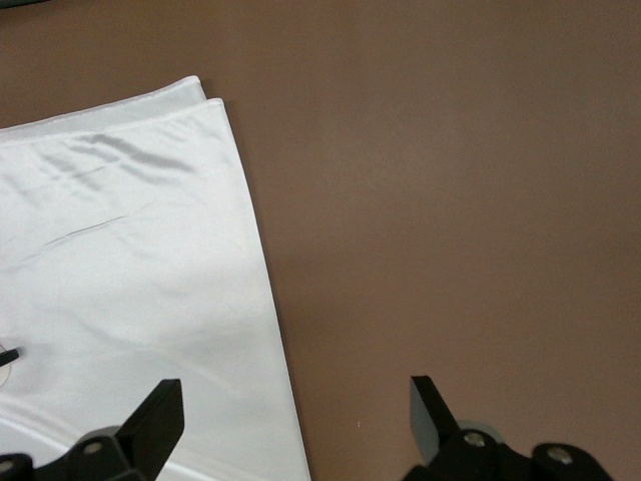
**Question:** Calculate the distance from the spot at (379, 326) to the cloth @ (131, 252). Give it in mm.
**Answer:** 392 millimeters

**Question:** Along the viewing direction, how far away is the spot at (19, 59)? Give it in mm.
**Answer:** About 558 millimeters from the camera.

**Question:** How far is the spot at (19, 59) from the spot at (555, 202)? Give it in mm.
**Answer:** roughly 812 millimeters

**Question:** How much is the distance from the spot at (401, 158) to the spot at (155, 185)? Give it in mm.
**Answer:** Looks like 365 millimeters.

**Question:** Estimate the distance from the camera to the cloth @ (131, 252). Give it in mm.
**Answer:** The camera is 583 millimeters from the cloth @ (131, 252).

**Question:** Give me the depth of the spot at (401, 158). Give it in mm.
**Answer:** Approximately 568 millimeters.

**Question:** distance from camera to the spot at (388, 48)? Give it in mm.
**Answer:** The depth is 553 millimeters.

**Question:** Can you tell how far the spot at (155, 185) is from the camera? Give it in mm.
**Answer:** The camera is 573 millimeters from the spot at (155, 185).

